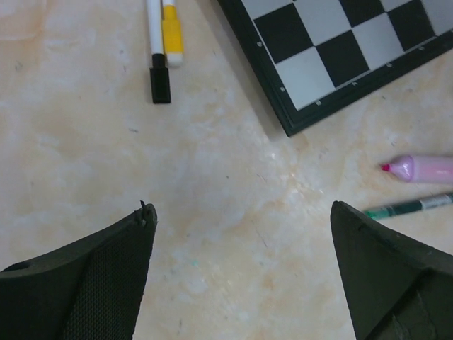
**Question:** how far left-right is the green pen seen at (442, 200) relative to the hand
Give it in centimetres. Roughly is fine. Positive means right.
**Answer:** 17

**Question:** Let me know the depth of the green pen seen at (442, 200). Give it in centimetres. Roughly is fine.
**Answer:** 27

